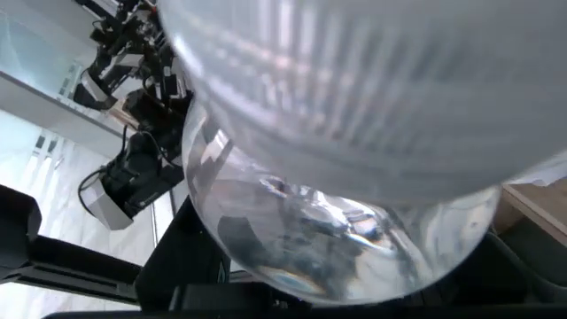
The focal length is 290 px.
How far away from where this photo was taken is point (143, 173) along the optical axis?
638 millimetres

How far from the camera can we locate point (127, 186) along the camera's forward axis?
65.7 centimetres

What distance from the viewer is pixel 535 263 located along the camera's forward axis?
0.906 m

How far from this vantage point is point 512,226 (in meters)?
0.988

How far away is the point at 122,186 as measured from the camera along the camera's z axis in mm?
656

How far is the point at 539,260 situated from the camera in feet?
2.980
